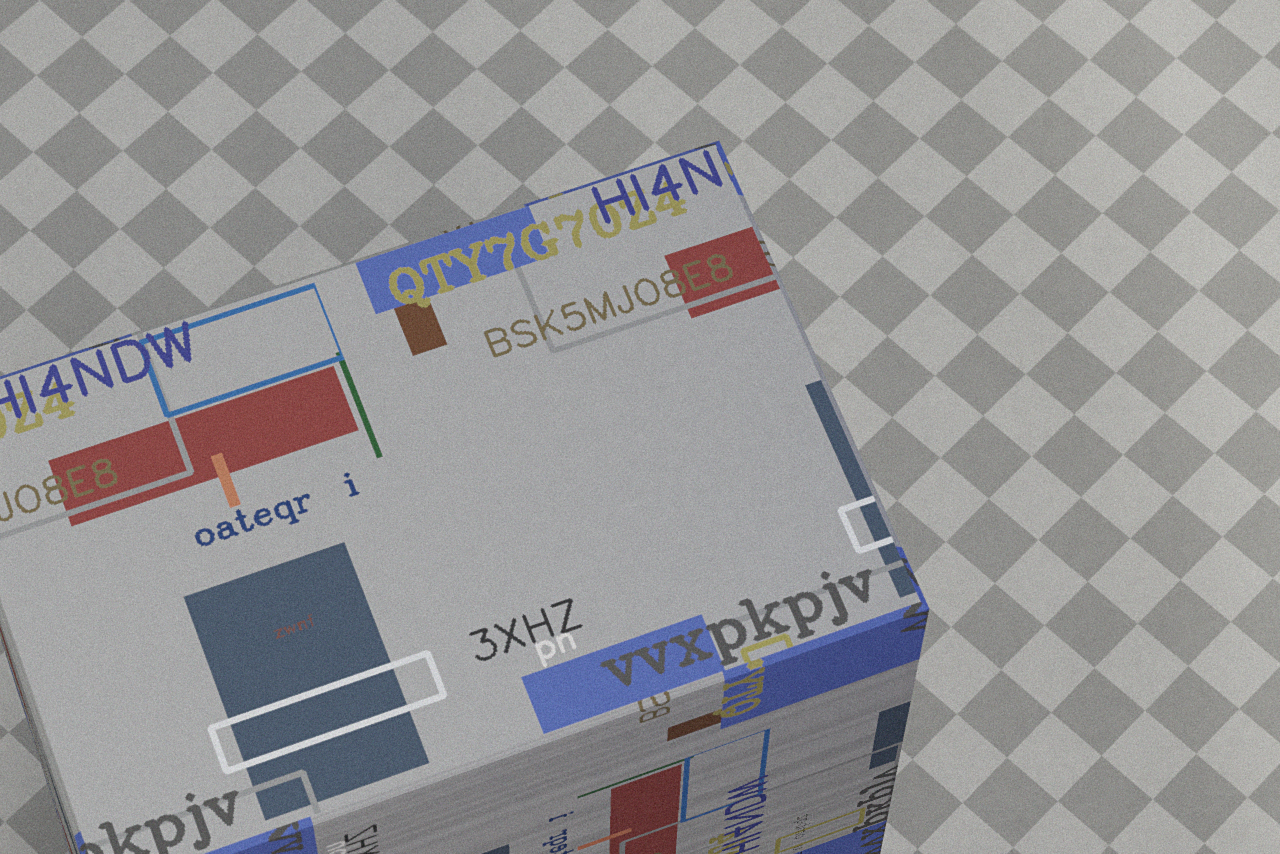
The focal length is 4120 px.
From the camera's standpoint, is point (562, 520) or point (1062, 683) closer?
point (562, 520)

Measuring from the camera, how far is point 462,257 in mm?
471

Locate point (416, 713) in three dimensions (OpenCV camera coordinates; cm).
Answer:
(-2.4, 3.1, 44.7)

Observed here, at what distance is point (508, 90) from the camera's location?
672mm

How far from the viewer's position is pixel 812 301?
2.153 feet

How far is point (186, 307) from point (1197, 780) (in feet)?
0.574

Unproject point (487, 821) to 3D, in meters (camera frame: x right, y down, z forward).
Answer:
(-0.017, 0.044, 0.461)

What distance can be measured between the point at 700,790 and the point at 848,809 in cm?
3.3

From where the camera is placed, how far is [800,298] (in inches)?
25.85

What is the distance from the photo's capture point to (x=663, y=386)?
1.524ft

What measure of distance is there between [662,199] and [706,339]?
1.9cm

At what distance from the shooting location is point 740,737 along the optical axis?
468 millimetres

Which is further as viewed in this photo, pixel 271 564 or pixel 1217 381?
pixel 1217 381

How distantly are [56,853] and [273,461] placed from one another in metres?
0.172

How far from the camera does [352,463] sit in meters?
0.460

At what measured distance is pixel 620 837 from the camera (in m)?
0.483

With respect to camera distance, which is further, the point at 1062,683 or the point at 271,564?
the point at 1062,683

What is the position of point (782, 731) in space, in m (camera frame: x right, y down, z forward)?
(0.016, 0.035, 0.471)

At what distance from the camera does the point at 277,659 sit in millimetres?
449

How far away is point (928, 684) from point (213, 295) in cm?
13.0

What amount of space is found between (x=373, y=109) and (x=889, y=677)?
0.749ft
